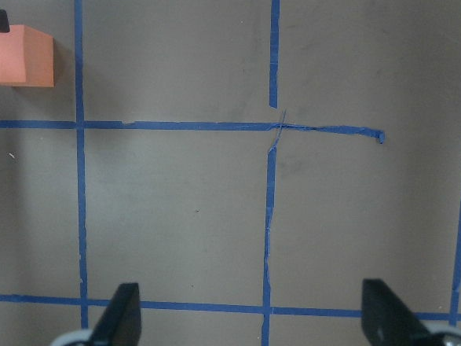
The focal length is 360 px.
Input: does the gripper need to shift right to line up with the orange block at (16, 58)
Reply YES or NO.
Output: NO.
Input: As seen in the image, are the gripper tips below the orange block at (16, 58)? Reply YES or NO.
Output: YES.
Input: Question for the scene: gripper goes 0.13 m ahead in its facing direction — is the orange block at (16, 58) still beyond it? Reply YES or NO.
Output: YES.
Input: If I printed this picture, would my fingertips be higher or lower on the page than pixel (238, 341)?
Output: Higher.
